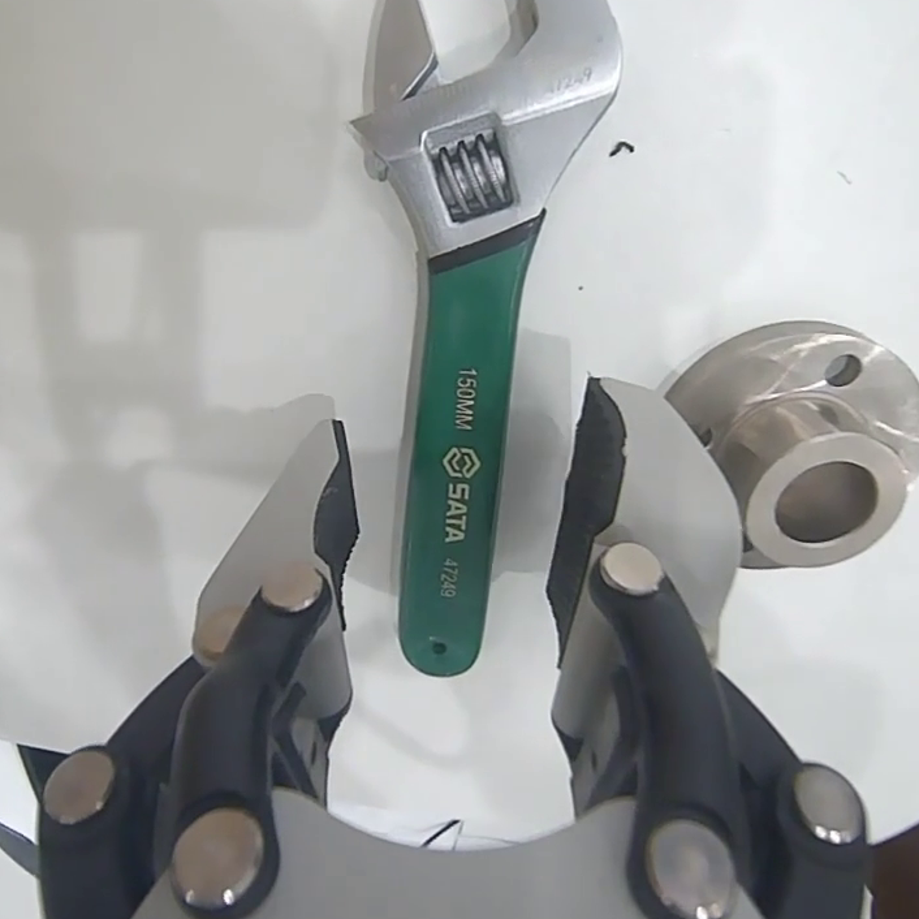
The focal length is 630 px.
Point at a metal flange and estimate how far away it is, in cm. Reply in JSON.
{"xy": [812, 448], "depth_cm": 10.9}
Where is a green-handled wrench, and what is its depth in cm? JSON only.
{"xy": [473, 201], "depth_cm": 10.8}
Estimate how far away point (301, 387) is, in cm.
13.5
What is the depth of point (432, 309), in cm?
11.7
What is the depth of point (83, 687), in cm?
18.3
